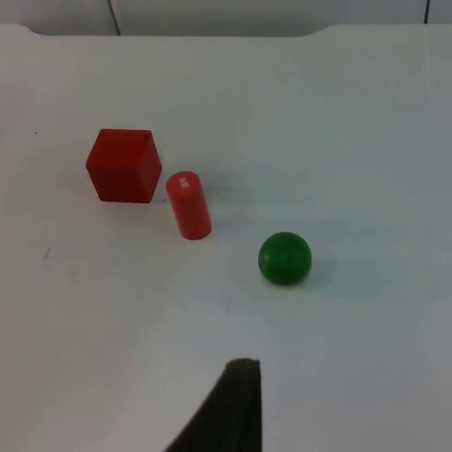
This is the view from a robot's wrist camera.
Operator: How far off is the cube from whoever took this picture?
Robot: 20.0 inches.
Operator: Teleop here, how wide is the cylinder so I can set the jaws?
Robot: 1.1 inches.
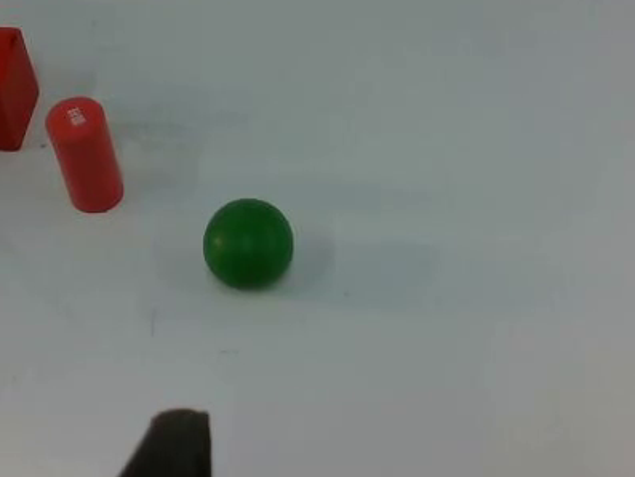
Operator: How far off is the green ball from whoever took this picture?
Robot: 17.9 inches.
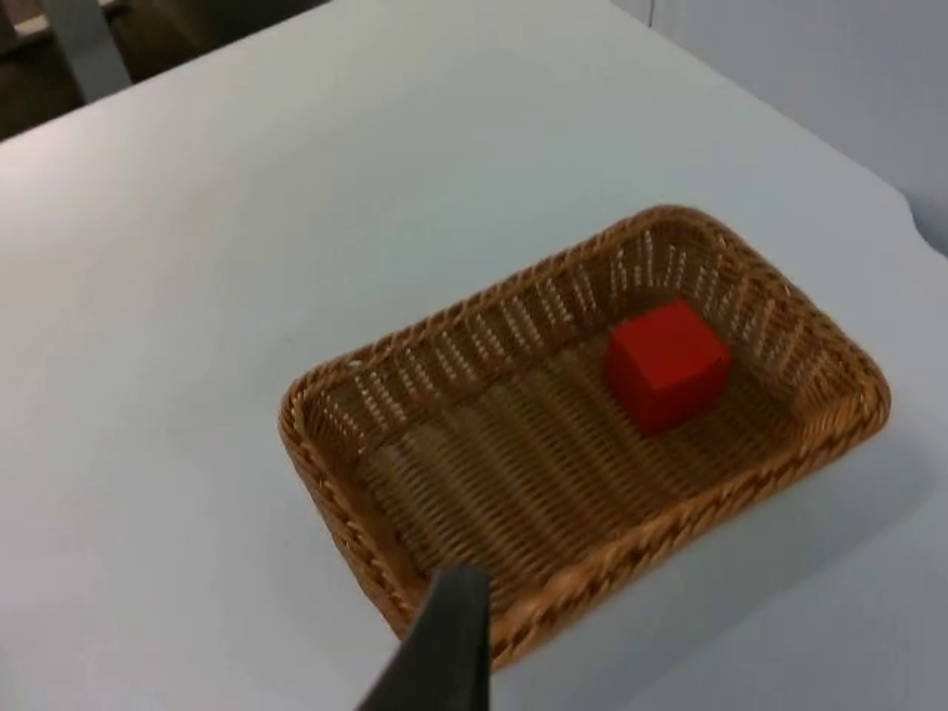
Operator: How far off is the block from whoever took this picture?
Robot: 19.3 inches.
